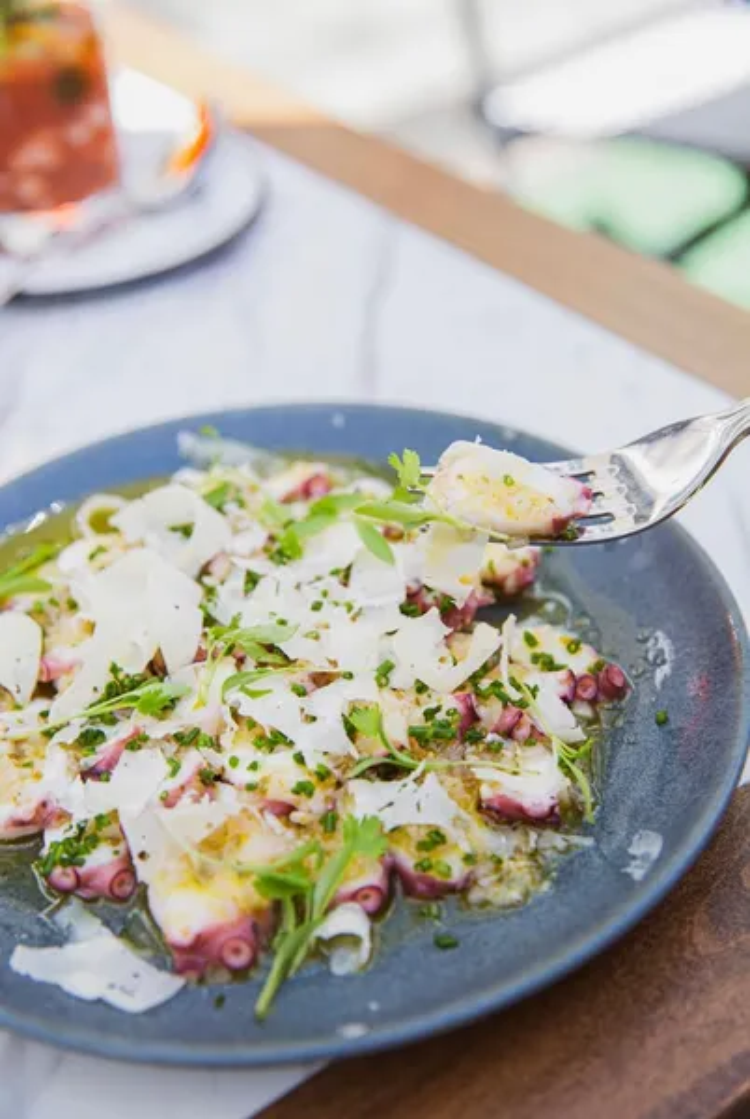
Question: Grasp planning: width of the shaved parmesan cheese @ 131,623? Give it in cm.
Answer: 4.2cm

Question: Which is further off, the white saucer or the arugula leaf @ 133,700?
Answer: the white saucer

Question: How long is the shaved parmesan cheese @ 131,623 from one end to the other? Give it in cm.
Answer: 6.2cm

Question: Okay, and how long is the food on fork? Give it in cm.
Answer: 4.9cm

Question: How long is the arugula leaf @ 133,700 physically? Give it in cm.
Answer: 4.5cm

